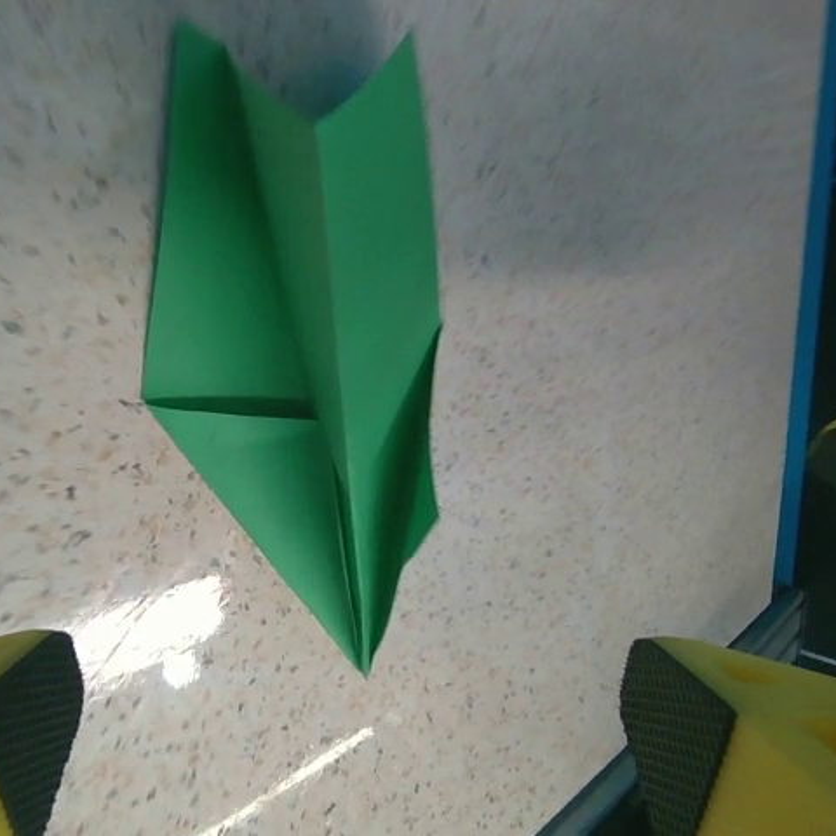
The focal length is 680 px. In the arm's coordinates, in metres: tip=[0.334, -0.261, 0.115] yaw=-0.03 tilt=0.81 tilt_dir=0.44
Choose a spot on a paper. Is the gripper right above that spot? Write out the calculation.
Paper: at (293, 326)
Where the gripper would land: (71, 514)
Offset right in the picture: about 0.064 m
Offset up in the picture: about 0.047 m
Picture right, in the arm's axes = (cos(yaw), sin(yaw)) = (cos(-0.03), sin(-0.03)) = (1.000, -0.030)
Picture up, in the arm's axes = (-sin(yaw), cos(yaw)) = (0.030, 1.000)
Move = offset right * picture right + offset up * picture up = 0.064 * (1.000, -0.030) + 0.047 * (0.030, 1.000) = (0.065, 0.045) m
Target = tip + move = (0.334, -0.261) + (0.065, 0.045) = (0.399, -0.216) m
Length of the move = sqrt(0.065^2 + 0.045^2) = 0.079 m
Lined up (within 0.02 m)? 0.079 >= 0.02, so no
